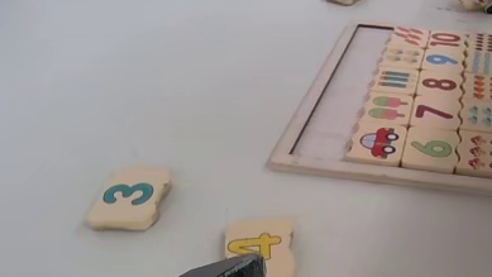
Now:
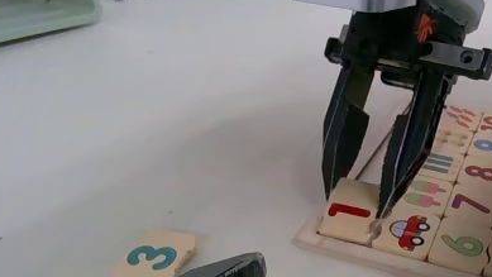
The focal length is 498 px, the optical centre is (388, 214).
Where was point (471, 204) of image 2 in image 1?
[433, 112]
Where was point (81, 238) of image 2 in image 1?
[46, 186]
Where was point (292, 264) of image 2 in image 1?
[271, 185]
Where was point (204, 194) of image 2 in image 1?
[166, 131]
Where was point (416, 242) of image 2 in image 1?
[388, 150]
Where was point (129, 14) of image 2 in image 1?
out of view
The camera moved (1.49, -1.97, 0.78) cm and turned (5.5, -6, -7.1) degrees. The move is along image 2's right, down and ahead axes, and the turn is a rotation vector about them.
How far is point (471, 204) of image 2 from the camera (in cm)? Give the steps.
In image 1: (433, 112)
Lens distortion: small
Corrected for the turn = (433, 112) rotated by (-5.5, 6, 7.1) degrees = (495, 169)
Parallax in y = 169 - 204 = -35 px
Pixels from centre = 169 - 214 = -45 px
Depth = (focal length · move down - pixels from centre · move ahead) / parallax = (498 · (-1.97) - (-45) · 0.78) / (-35) = (-981.06 - (-35.1)) / (-35) = -945.96 / (-35) = 27.0 cm
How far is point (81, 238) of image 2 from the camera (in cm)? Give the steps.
In image 1: (46, 186)
Lens distortion: small
Corrected for the turn = (46, 186) rotated by (-5.5, 6, 7.1) degrees = (122, 198)
Parallax in x = 122 - 81 = 41 px
Pixels from centre = 122 - 388 = -266 px
Depth = (focal length · move right - pixels from centre · move ahead) / parallax = (498 · 1.49 - (-266) · 0.78) / 41 = (742.02 - (-207.48)) / 41 = 949.5 / 41 = 23.2 cm
